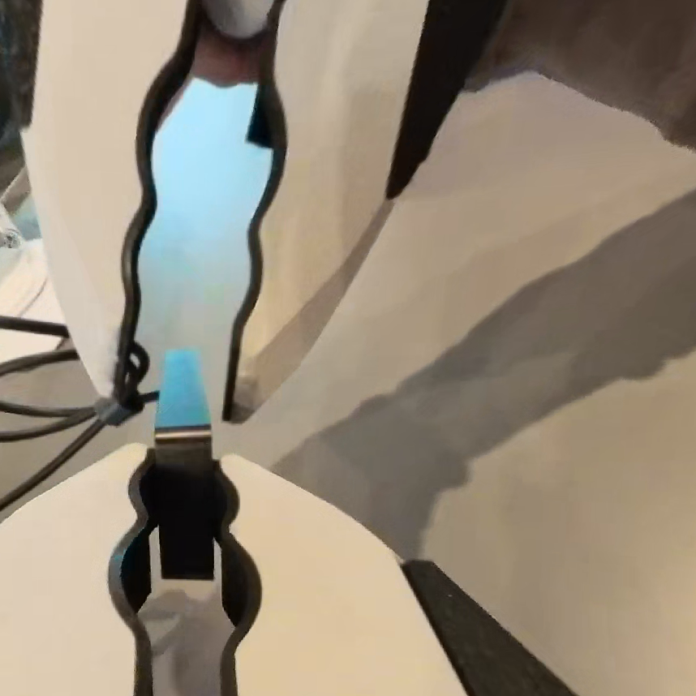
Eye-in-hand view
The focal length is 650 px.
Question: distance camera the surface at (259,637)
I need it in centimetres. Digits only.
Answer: 7.5

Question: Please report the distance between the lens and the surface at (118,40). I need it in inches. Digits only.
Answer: 5.2

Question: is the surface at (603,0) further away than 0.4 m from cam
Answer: no

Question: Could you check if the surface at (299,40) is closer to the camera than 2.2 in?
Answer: no

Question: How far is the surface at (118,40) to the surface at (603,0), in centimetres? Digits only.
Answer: 17.1

